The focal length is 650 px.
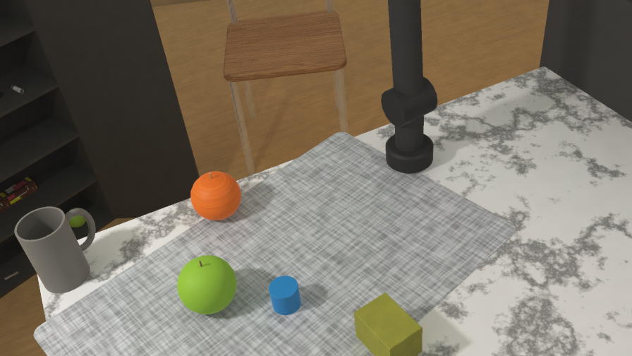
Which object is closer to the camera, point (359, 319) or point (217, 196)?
point (359, 319)

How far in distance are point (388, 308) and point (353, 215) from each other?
0.23 meters

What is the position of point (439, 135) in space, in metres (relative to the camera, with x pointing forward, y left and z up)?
(1.125, -0.215, 0.074)

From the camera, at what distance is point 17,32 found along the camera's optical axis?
6.241ft

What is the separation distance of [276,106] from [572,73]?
184.2 centimetres

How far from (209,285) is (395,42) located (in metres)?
0.43

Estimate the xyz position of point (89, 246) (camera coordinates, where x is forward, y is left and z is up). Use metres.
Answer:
(0.967, 0.338, -0.101)

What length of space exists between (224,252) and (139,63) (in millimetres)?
1206

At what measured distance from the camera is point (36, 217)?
0.92 meters

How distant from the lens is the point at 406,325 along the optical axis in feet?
2.53

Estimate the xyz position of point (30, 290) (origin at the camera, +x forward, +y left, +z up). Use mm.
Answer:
(2210, 971, -383)

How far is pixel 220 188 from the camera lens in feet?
3.19

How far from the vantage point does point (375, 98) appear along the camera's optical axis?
2884 mm

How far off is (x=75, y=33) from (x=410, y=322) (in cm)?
155.1

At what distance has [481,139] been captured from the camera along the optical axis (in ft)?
3.63

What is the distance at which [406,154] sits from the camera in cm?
103.8

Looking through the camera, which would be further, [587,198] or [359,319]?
[587,198]

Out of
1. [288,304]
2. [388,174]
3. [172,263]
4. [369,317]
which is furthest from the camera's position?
[388,174]

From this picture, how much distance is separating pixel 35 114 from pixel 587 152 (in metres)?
1.88

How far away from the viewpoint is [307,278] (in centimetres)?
90.7

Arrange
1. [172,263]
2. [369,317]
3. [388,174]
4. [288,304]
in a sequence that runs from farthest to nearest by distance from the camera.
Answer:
[388,174] → [172,263] → [288,304] → [369,317]

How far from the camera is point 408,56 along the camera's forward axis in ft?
3.06
